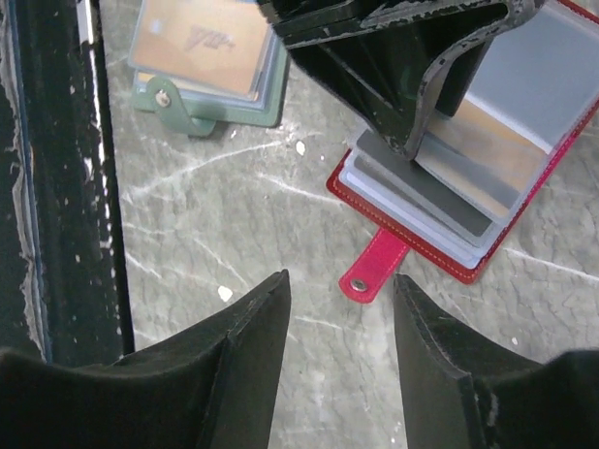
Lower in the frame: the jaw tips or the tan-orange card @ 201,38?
the jaw tips
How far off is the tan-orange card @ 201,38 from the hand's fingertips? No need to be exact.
201 millimetres
